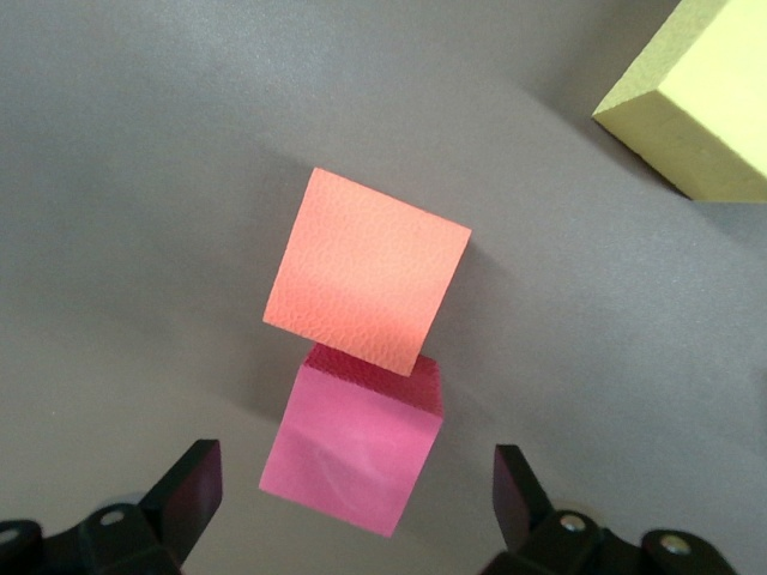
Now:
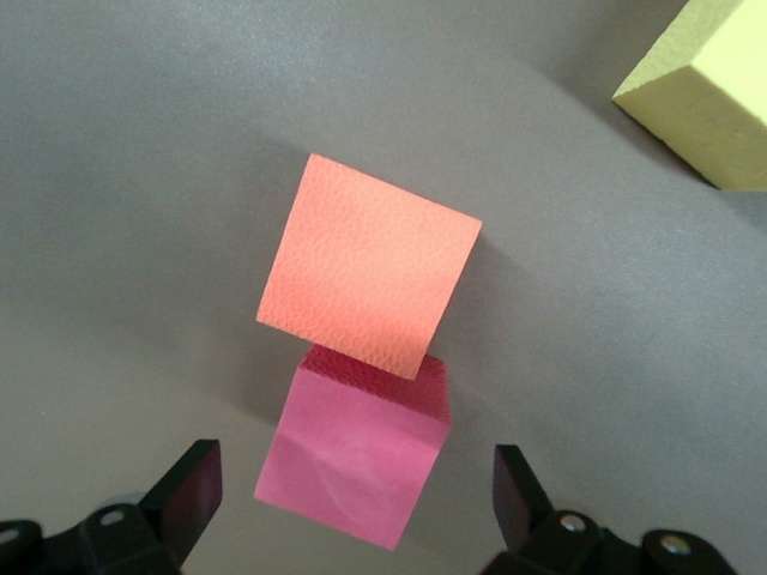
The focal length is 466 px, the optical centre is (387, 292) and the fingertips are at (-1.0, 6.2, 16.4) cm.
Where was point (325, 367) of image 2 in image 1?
[326, 364]
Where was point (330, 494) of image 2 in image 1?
[330, 484]
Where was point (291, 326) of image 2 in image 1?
[295, 326]
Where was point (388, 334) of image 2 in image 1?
[385, 334]
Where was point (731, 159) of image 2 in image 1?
[699, 173]
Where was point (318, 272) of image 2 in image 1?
[320, 276]
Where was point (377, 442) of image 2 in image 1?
[376, 435]
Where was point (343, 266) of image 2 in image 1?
[343, 271]
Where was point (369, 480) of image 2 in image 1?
[368, 471]
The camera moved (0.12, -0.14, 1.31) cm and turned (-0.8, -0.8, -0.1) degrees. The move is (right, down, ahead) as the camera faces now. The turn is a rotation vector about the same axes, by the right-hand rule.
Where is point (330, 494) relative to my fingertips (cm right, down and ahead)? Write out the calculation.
In image 1: (330, 484)
Lens distortion: small
Corrected for the turn = (330, 484) rotated by (0.8, 0.8, 0.1) degrees = (337, 476)
Parallax in y = 476 - 494 = -18 px
Pixels from centre = 476 - 292 = 184 px
Depth = (focal length * move down - pixels from centre * move ahead) / parallax = (466 * (-0.14) - 184 * 1.31) / (-18) = (-65.24 - 241.04) / (-18) = -306.28 / (-18) = 17.0 cm
Right of the camera = (x - centre x) * depth / focal length = (330 - 387) * 17.0 / 466 = -2.1 cm
Down from the camera = (y - centre y) * depth / focal length = (494 - 292) * 17.0 / 466 = 7.4 cm
From the fingertips = (right, down, depth) - fingertips = (-2.1, 7.4, 17.0) - (-1.0, 6.2, 16.4) = (-1.1, 1.2, 0.6) cm
If I closed now, would that point be between the fingertips? maybe
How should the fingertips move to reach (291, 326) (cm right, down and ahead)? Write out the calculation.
In image 1: (295, 326)
Lens distortion: small
Corrected for the turn = (295, 326) rotated by (0.8, 0.8, 0.1) degrees = (302, 319)
Parallax in x = 302 - 291 = 11 px
Pixels from centre = 302 - 387 = -85 px
Depth = (focal length * move right - pixels from centre * move ahead) / parallax = (466 * 0.12 - (-85) * 1.31) / 11 = (55.92 - (-111.35)) / 11 = 167.27 / 11 = 15.2 cm
Right of the camera = (x - centre x) * depth / focal length = (291 - 387) * 15.2 / 466 = -3.1 cm
Down from the camera = (y - centre y) * depth / focal length = (326 - 292) * 15.2 / 466 = 1.1 cm
From the fingertips = (right, down, depth) - fingertips = (-3.1, 1.1, 15.2) - (-1.0, 6.2, 16.4) = (-2.1, -5.1, -1.2) cm
If I closed now, would that point be between the fingertips? no
